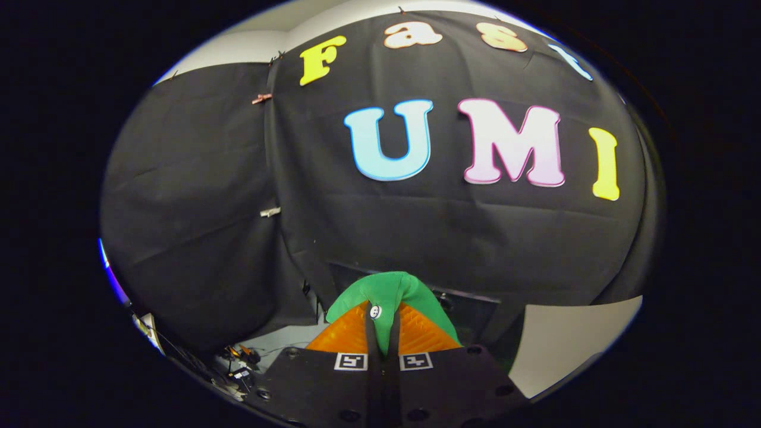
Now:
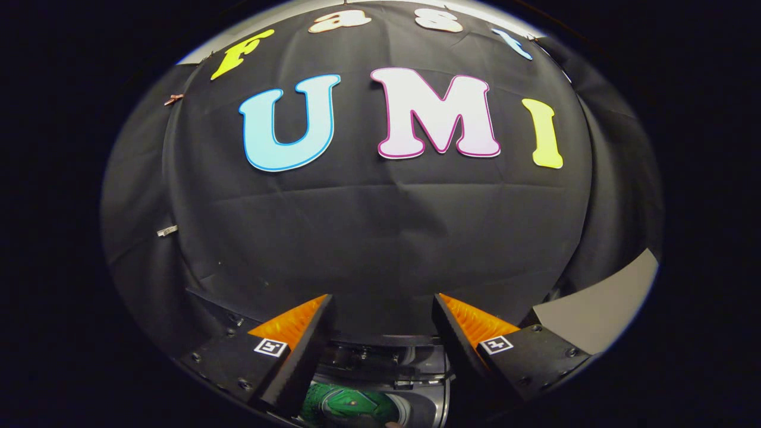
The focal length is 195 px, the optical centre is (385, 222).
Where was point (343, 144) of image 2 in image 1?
[436, 165]
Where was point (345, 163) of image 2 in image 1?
[439, 181]
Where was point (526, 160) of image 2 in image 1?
[586, 190]
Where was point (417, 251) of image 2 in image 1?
[482, 255]
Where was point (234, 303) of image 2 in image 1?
[317, 275]
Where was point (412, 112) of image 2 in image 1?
[493, 144]
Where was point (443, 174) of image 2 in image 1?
[513, 198]
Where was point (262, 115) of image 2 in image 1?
[367, 130]
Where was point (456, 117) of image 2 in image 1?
[529, 150]
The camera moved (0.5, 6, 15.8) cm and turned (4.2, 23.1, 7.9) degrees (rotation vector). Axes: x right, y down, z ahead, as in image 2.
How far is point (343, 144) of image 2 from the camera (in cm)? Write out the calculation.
Same point in image 1: (436, 165)
Lens distortion: too large to triangulate
Estimated depth ≈ 44.1 cm
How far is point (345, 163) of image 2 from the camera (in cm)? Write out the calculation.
Same point in image 1: (439, 181)
Lens distortion: too large to triangulate
Estimated depth ≈ 45.7 cm
